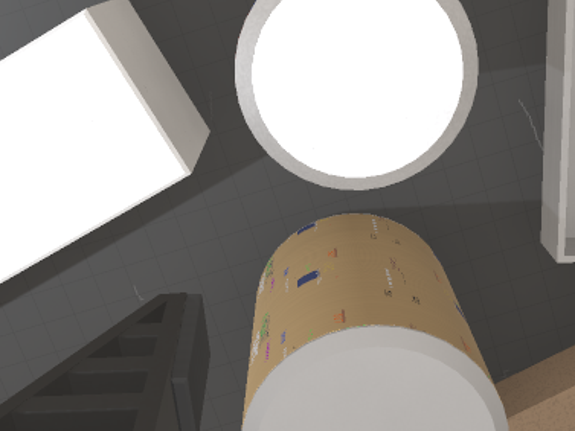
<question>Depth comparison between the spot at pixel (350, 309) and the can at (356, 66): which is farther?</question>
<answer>The spot at pixel (350, 309).</answer>
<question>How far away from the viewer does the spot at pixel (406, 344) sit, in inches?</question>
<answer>9.4in.</answer>
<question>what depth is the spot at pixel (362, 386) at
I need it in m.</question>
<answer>0.242m.</answer>
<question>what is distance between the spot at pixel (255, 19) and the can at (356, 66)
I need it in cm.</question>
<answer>2.4cm.</answer>
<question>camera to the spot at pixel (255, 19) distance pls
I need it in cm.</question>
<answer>19.2cm.</answer>
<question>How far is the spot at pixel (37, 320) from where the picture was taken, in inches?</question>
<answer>14.0in.</answer>
